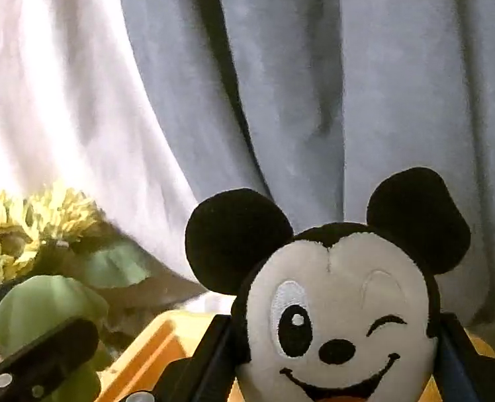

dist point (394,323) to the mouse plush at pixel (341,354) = 1.5 cm
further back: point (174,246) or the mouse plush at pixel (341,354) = point (174,246)
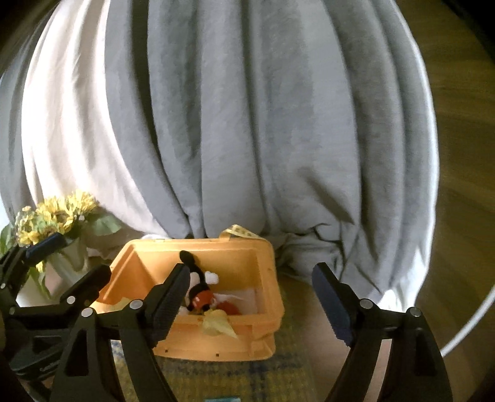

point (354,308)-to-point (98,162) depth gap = 30.1 cm
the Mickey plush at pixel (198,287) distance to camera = 30.8 cm
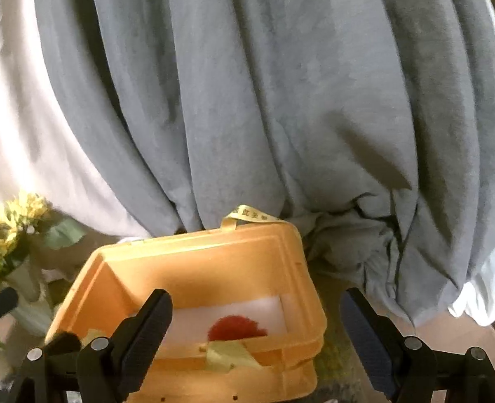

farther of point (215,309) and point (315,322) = point (215,309)
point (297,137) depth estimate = 35.6 cm
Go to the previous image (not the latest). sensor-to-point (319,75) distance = 22.2 cm
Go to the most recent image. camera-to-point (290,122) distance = 35.0 cm
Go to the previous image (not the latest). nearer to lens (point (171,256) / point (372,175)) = point (372,175)
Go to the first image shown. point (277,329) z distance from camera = 10.0 cm
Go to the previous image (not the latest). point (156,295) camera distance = 7.7 cm
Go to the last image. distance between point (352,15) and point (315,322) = 30.6 cm
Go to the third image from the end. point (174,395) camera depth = 8.1 cm
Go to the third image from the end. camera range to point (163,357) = 35.1 cm
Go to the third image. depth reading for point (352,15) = 20.2 cm
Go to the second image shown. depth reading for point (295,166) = 32.4 cm
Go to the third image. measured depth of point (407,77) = 22.4 cm
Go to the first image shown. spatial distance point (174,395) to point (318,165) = 29.3 cm
